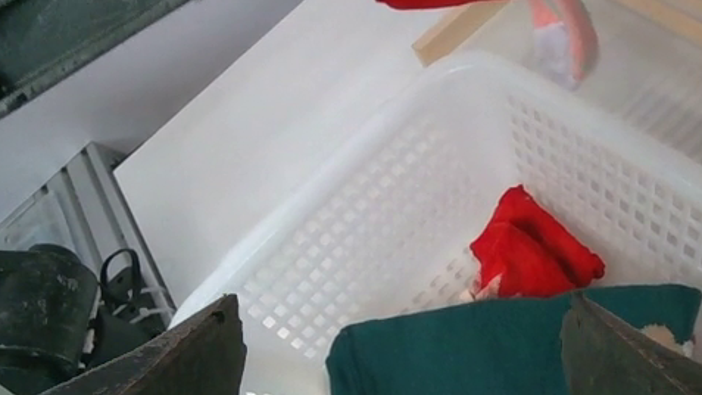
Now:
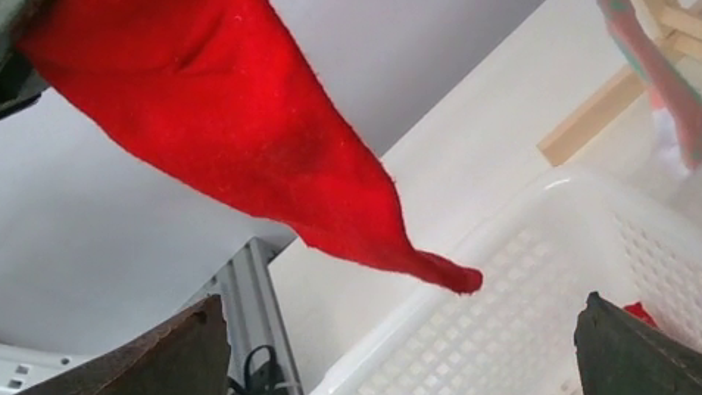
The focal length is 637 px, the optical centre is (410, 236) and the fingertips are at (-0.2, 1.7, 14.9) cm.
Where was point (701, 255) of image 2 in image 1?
[597, 132]
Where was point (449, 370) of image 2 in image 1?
[342, 255]
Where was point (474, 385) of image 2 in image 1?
[367, 268]
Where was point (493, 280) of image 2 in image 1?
[390, 164]
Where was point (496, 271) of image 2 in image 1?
[393, 156]
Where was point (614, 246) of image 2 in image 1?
[502, 132]
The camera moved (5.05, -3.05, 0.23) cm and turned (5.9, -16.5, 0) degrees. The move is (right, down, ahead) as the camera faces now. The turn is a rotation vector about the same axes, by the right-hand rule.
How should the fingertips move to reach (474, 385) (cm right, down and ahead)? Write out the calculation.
Match in image 1: (367, 268)
Lens distortion: small
Corrected for the turn = (367, 268) rotated by (-5.9, 16.5, 0) degrees = (554, 336)
Shift in x = 554 − 474 = 80 px
Pixels from centre = 554 − 410 = 144 px
Depth = (focal length × move right − pixels from centre × move ahead) ÷ shift = (637 × 5.05 − 144 × 0.23) ÷ 80 = (3216.85 − 33.12) ÷ 80 = 3183.73 ÷ 80 = 39.8 cm
Right of the camera = (x − centre x) × depth ÷ focal length = (474 − 410) × 39.8 ÷ 637 = 4.0 cm
Down from the camera = (y − centre y) × depth ÷ focal length = (385 − 236) × 39.8 ÷ 637 = 9.3 cm
From the fingertips = (right, down, depth) − fingertips = (4.0, 9.3, 39.8) − (-0.2, 1.7, 14.9) = (4.2, 7.6, 24.9) cm
Between the fingers? no
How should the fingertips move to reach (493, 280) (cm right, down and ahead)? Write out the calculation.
Match in image 1: (390, 164)
Lens distortion: small
Corrected for the turn = (390, 164) rotated by (-5.9, 16.5, 0) degrees = (577, 229)
Shift in x = 577 − 493 = 84 px
Pixels from centre = 577 − 410 = 167 px
Depth = (focal length × move right − pixels from centre × move ahead) ÷ shift = (637 × 5.05 − 167 × 0.23) ÷ 84 = (3216.85 − 38.41) ÷ 84 = 3178.44 ÷ 84 = 37.8 cm
Right of the camera = (x − centre x) × depth ÷ focal length = (493 − 410) × 37.8 ÷ 637 = 4.9 cm
Down from the camera = (y − centre y) × depth ÷ focal length = (280 − 236) × 37.8 ÷ 637 = 2.6 cm
From the fingertips = (right, down, depth) − fingertips = (4.9, 2.6, 37.8) − (-0.2, 1.7, 14.9) = (5.1, 0.9, 22.9) cm
Between the fingers? no
